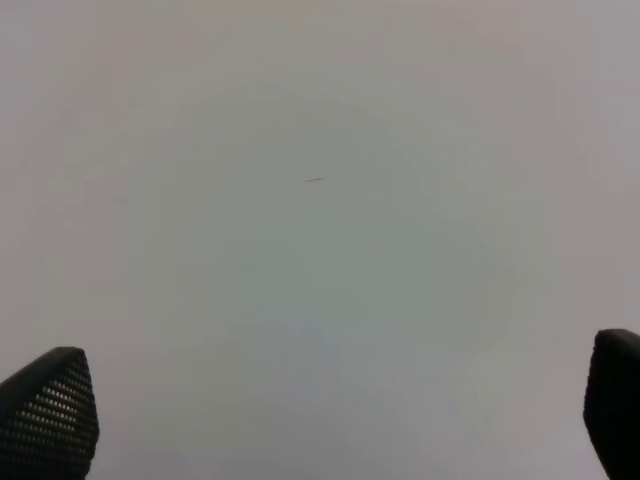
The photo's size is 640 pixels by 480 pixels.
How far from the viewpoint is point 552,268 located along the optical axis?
0.409 meters

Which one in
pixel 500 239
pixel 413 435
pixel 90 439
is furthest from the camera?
pixel 500 239

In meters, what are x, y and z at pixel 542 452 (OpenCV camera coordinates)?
(0.125, 0.120, 0.350)

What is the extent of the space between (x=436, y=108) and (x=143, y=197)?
238 millimetres

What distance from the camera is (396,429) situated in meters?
0.360

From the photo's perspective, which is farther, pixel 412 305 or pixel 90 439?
pixel 412 305

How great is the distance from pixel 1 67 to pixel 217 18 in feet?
0.634

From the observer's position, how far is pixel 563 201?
43.5 cm

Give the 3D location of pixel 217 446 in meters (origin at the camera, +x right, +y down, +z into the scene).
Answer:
(-0.062, 0.121, 0.361)

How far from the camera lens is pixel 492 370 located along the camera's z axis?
37.6 cm

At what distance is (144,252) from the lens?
1.421ft

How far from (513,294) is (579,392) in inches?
2.79

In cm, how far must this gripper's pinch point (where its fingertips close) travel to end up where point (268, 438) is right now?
25.9

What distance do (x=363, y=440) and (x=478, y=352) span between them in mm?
90

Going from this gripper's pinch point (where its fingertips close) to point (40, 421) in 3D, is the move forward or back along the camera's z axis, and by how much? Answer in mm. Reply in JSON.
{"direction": "back", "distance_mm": 22}

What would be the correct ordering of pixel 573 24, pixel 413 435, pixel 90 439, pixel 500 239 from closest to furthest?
pixel 90 439 → pixel 413 435 → pixel 500 239 → pixel 573 24

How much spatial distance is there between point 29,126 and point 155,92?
0.104 meters

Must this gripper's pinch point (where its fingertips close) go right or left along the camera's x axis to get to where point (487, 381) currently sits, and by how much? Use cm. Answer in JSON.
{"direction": "right", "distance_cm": 9.6}

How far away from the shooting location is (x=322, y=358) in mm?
385

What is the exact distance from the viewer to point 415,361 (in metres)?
0.381

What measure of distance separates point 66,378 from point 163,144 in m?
0.398

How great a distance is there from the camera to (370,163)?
463mm

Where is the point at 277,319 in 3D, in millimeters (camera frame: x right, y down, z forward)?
(-30, 52, 401)

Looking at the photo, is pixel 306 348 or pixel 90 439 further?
pixel 306 348

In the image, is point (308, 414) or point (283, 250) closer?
point (308, 414)

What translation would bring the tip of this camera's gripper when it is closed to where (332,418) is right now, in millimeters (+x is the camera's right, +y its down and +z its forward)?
(2, 78, 246)

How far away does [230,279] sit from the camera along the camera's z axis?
1.372 feet
